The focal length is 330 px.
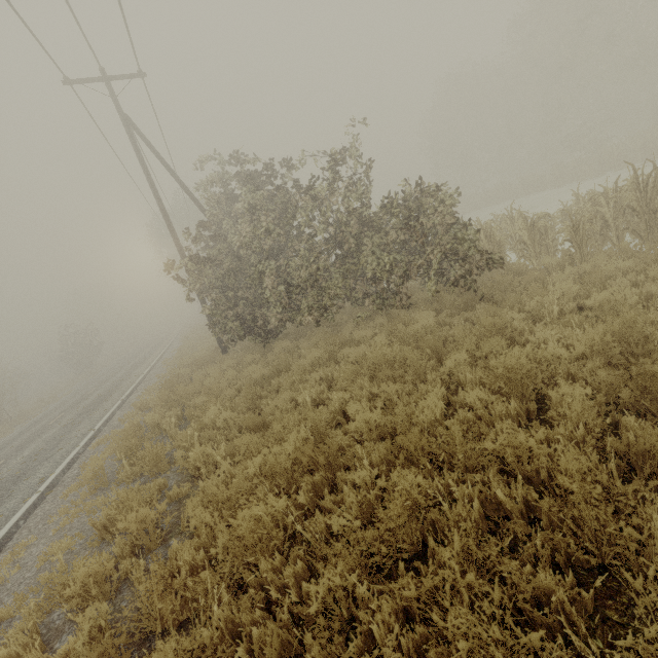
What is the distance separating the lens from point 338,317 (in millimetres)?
11328

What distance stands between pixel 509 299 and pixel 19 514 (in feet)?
37.0

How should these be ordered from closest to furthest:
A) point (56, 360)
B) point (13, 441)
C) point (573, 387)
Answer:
point (573, 387) < point (13, 441) < point (56, 360)

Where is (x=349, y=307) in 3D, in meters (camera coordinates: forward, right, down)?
(12.30, 0.75, -0.79)

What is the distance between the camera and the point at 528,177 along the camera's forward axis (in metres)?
29.2

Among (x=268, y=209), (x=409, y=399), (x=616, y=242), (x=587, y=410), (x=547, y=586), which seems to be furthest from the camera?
(x=268, y=209)

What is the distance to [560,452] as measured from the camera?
3.12 m

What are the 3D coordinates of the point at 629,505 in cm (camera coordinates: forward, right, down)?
(252, 230, 135)

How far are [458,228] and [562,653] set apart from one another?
849 centimetres

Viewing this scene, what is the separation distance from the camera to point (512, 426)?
374 centimetres

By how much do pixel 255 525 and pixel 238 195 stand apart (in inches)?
493

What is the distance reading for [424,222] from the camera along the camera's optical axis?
8.28 metres

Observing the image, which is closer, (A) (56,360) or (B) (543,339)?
(B) (543,339)

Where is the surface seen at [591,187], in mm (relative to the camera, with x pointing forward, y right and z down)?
(21047, 16805, -9044)

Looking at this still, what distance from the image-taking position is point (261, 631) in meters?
2.98

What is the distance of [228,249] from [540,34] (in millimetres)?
30943

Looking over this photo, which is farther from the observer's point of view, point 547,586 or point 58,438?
point 58,438

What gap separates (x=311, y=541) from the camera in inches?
140

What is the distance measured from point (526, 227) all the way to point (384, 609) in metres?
9.45

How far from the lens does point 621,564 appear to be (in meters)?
2.43
